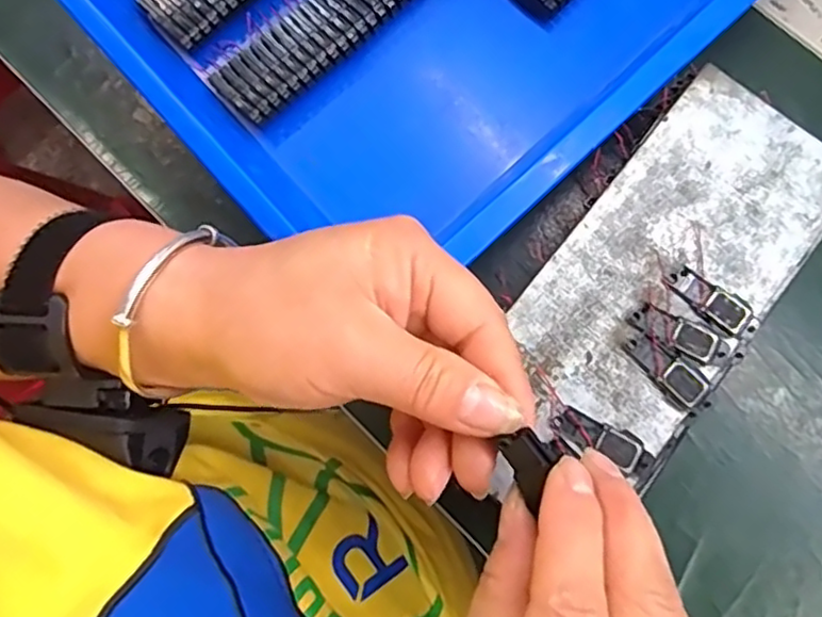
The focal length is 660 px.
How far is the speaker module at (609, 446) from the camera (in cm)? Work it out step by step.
Edges: (559, 413), (652, 471)
True span ≈ 4.2 cm
Span in the image = √((652 - 559)² + (471 - 413)²) = 110 px
Distance = focal length × true span / span in the image = 660 × 4.2 / 110 = 25.2 cm
